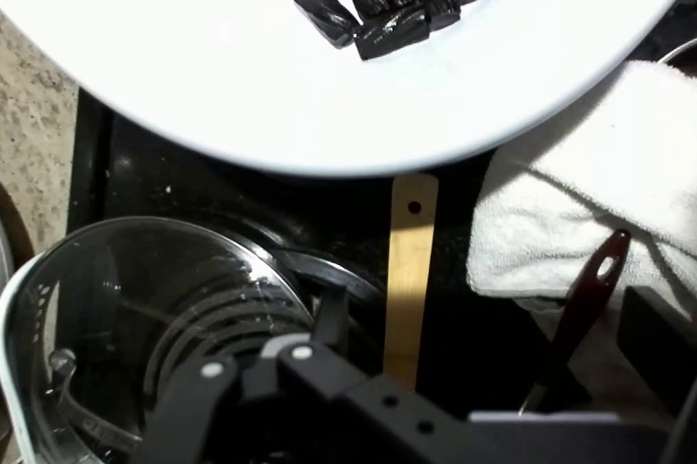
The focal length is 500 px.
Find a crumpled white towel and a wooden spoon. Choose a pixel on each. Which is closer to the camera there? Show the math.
Crumpled white towel: pixel (632, 157), depth ≈ 22.5 cm
Wooden spoon: pixel (410, 274), depth ≈ 31.8 cm
Depths: 22.5 < 31.8
Closer: crumpled white towel
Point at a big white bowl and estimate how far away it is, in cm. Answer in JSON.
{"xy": [330, 122], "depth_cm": 18.4}
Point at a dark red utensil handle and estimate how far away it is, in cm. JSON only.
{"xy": [583, 308], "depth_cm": 27.4}
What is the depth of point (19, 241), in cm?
38.4
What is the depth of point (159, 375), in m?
0.335
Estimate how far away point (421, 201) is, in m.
0.305
